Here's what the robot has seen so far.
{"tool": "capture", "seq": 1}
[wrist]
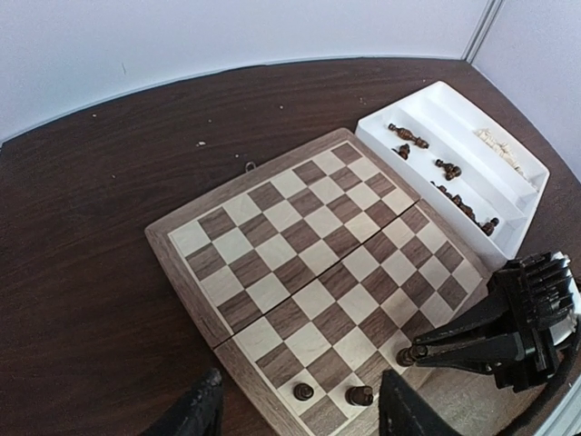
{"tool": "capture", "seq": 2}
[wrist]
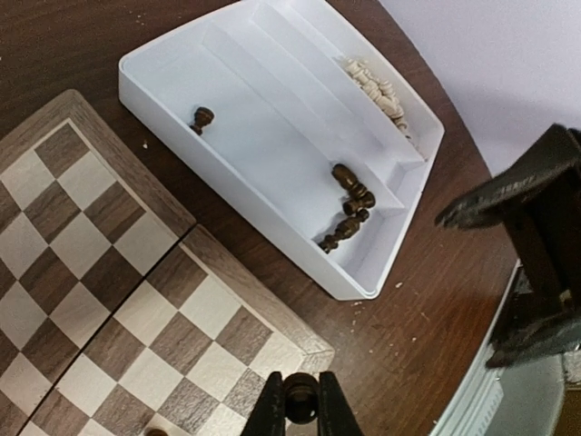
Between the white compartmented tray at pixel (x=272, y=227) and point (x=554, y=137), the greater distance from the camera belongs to the white compartmented tray at pixel (x=272, y=227).
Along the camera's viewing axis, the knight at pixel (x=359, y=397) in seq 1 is 0.21 m out.
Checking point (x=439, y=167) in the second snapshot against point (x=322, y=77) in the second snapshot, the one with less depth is point (x=322, y=77) in the second snapshot.
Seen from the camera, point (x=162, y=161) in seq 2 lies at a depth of 0.22 m.
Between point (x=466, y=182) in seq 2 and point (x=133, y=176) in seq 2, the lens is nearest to point (x=133, y=176) in seq 2.
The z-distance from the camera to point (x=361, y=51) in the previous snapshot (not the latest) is 0.60 m.
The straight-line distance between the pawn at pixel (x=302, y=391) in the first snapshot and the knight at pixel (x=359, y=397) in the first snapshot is 0.05 m.
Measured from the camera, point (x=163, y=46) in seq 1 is 0.42 m away.
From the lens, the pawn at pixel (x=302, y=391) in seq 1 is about 0.23 m away.
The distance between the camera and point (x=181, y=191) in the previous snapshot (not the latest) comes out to 0.35 m.
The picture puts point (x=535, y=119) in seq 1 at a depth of 0.61 m.
